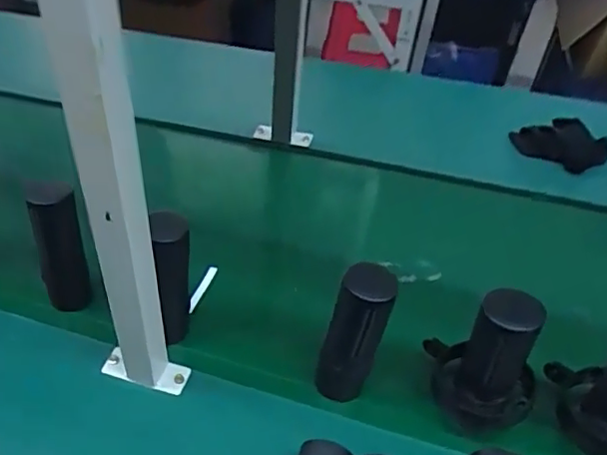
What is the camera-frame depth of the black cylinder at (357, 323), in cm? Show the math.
Edge pixels: (376, 263), (334, 401)
Actual size parallel to the image plane ≈ 15.1 cm
Apparent size = sqrt((376 - 334)^2 + (401 - 263)^2) = 144 px
Focal length ≈ 580 px
Distance = focal length * actual size / apparent size = 580 * 15.1 / 144 = 60.8 cm
